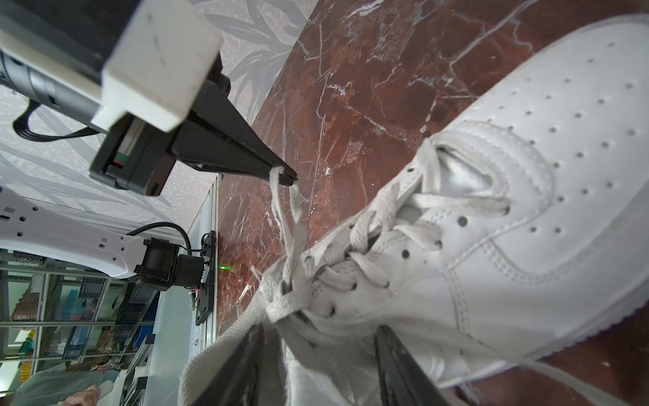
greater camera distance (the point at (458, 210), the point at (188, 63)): The point at (458, 210)
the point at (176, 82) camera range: 6.7cm
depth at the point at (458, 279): 9.3cm
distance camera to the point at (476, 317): 9.3cm
